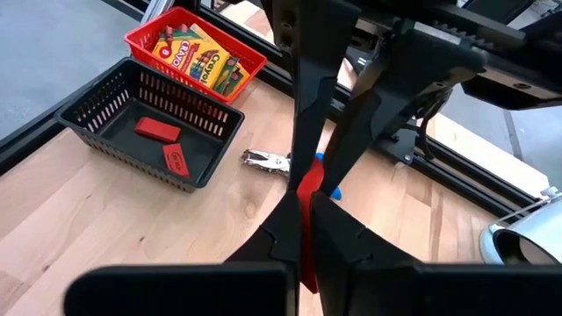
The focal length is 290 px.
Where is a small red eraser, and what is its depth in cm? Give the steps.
Pixel: (151, 127)
Edges: (137, 123), (178, 137)
Size in the image = sqrt((178 - 137)^2 + (137 - 123)^2) = 43 px
True size ≈ 5.1 cm
Distance from the camera = focal length * true size / size in the image = 290 * 5.1 / 43 = 34.4 cm
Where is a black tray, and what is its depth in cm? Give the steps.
Pixel: (133, 93)
Edges: (127, 162), (169, 77)
Size in the image = sqrt((169 - 127)^2 + (162 - 77)^2) = 95 px
True size ≈ 11.1 cm
Distance from the camera = focal length * true size / size in the image = 290 * 11.1 / 95 = 33.9 cm
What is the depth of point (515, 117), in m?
2.625
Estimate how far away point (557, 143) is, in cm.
261.0
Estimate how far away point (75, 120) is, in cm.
28.9
